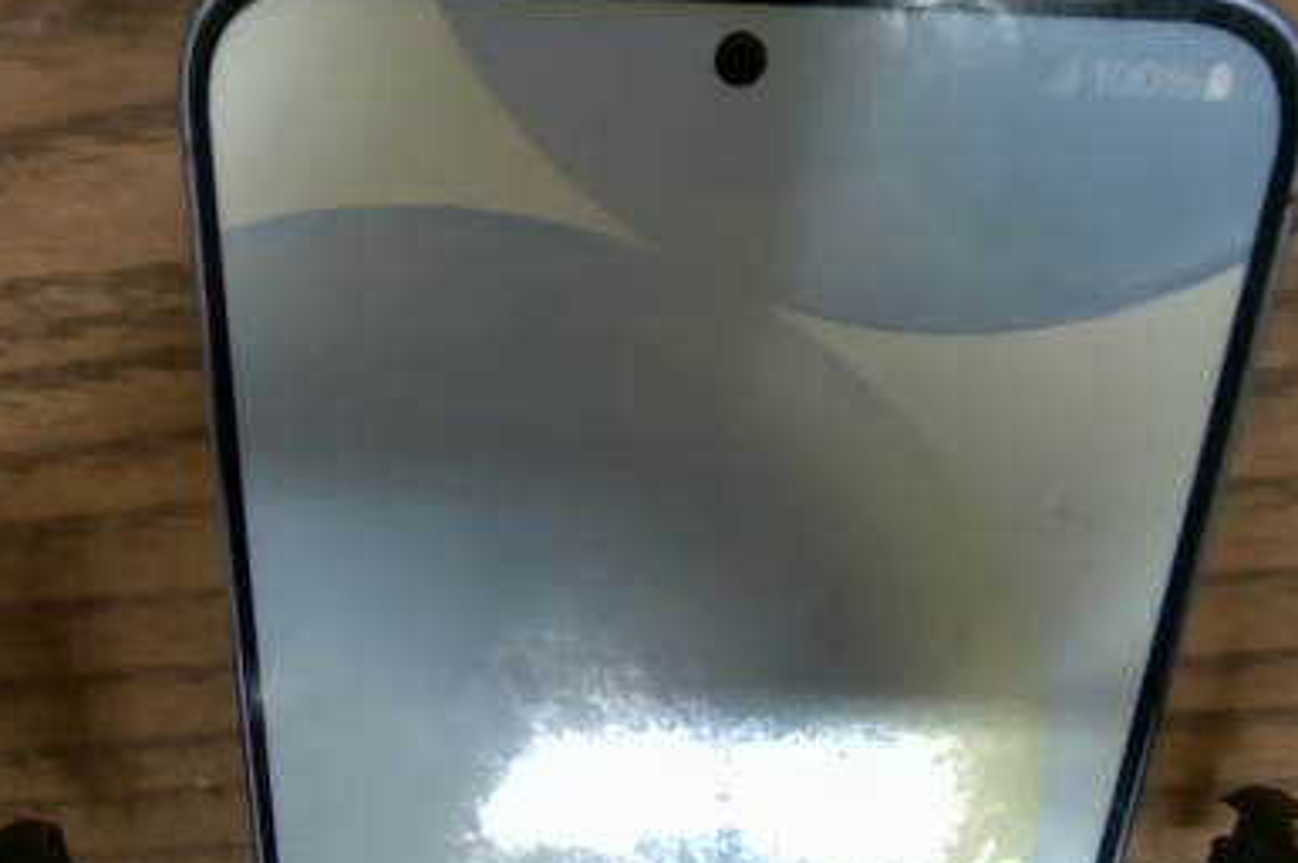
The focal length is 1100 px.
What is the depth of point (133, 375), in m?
0.089
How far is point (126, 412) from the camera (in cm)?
9.0
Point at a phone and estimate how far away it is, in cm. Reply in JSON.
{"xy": [736, 271], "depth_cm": 7.6}
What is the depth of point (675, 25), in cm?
7.1
